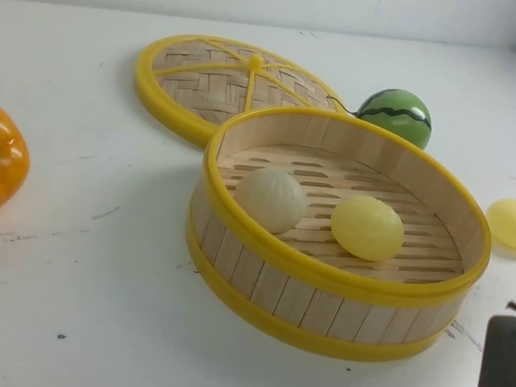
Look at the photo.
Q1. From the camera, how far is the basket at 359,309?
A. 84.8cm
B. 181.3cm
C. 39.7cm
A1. C.

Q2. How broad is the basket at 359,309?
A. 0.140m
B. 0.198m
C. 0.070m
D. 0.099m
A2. B.

